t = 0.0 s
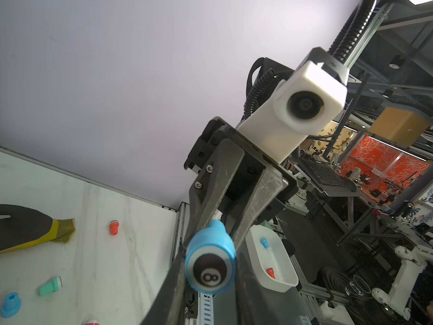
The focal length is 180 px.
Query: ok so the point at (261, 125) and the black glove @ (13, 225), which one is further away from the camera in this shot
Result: the black glove @ (13, 225)
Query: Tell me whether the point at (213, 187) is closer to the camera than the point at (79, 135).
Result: yes
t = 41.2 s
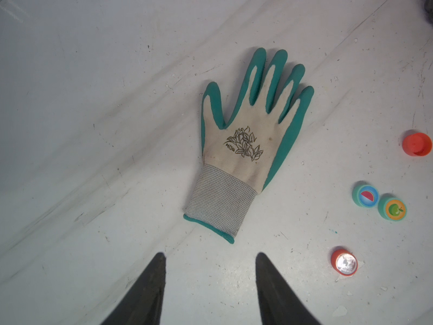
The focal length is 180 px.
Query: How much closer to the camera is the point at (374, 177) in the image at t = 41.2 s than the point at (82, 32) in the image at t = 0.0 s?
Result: 11.8 inches
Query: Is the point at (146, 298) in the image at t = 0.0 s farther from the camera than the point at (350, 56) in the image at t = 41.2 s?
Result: yes
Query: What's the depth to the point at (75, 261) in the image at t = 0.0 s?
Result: 17.8 inches
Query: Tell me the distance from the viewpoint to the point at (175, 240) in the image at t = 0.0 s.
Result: 25.4 inches
